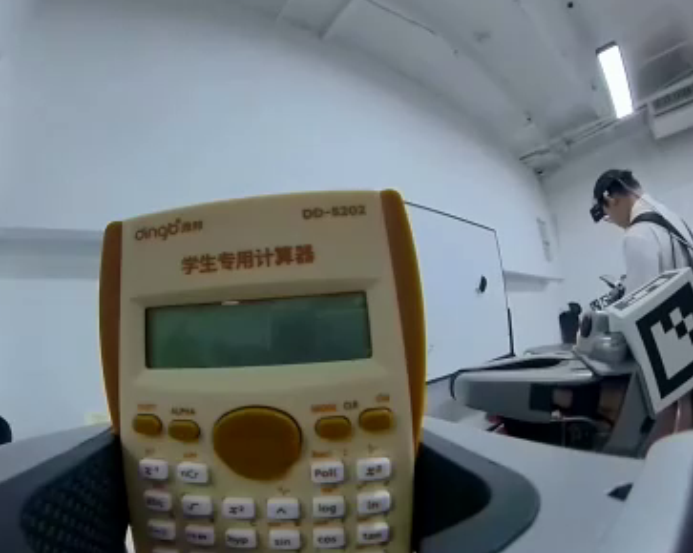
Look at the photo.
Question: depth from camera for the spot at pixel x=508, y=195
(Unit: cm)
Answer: 313.4 centimeters

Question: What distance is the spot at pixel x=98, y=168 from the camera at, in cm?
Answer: 77.0 centimeters

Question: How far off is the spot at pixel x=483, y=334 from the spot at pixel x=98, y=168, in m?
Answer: 2.204 meters

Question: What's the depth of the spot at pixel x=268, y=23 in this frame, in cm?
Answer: 151.3 centimeters

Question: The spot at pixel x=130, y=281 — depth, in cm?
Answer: 5.9 centimeters

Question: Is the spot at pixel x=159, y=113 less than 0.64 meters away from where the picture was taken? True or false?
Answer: false

